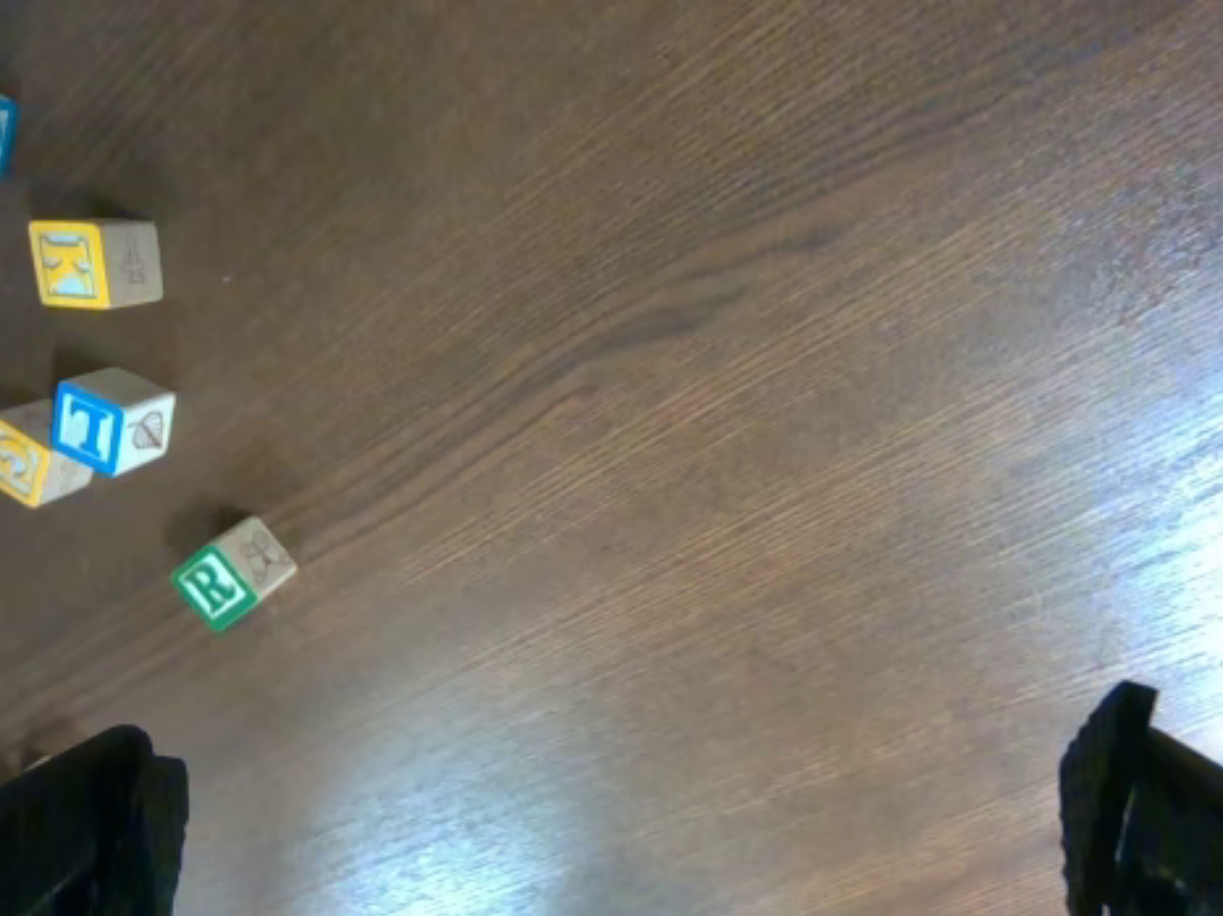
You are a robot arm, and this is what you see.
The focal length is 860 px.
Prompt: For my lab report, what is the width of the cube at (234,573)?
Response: I'd put it at 4.2 centimetres.

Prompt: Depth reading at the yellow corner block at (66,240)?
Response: It's about 30.5 centimetres away.

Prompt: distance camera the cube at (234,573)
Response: Roughly 33.7 centimetres.

